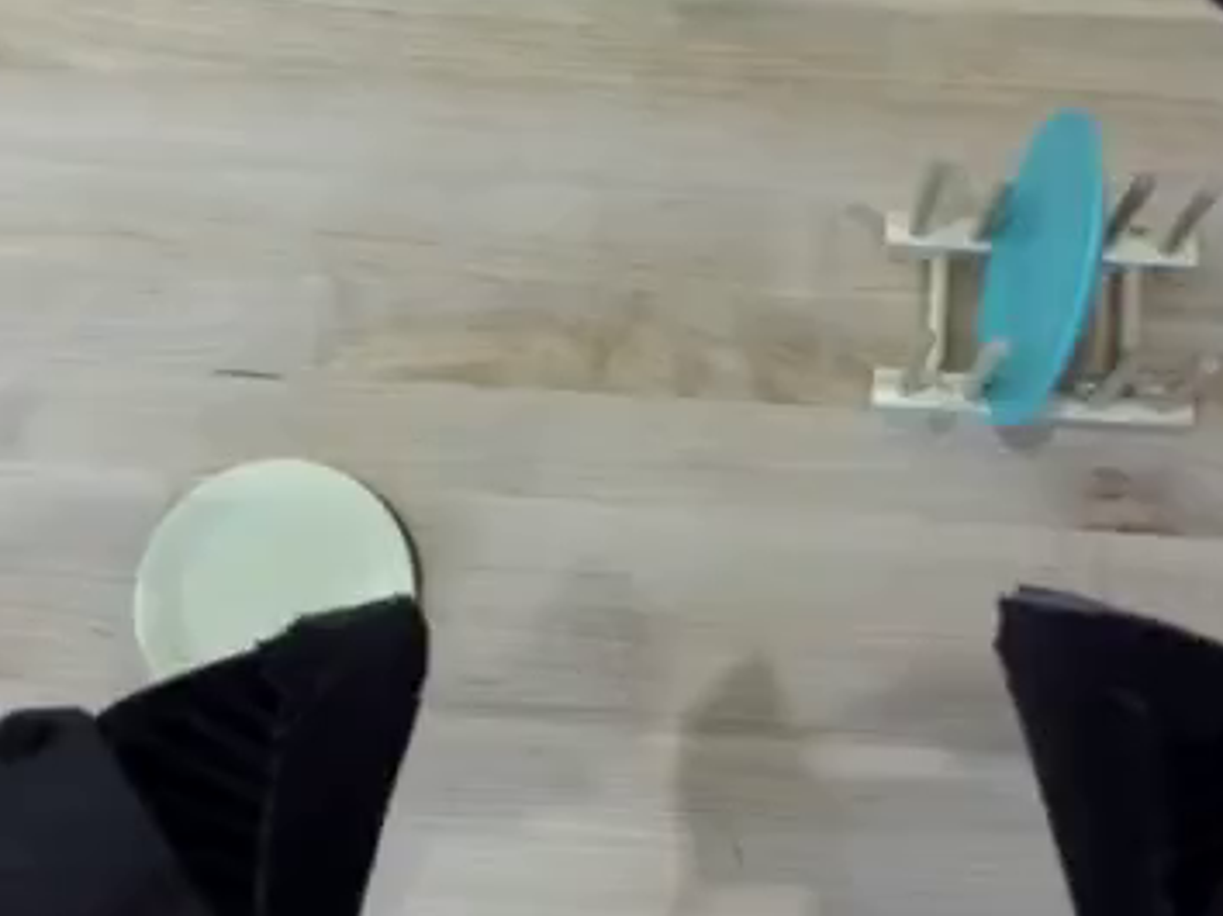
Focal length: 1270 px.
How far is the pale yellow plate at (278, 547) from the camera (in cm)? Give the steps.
True size ≈ 10.8 cm
Opposite edges: (137, 595), (385, 508)
Apparent size = √((385 − 137)² + (595 − 508)²) = 263 px
Distance from the camera = focal length × true size / apparent size = 1270 × 10.8 / 263 = 52.2 cm
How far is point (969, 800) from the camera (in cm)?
49.3
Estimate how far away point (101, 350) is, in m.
0.54
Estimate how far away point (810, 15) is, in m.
0.55
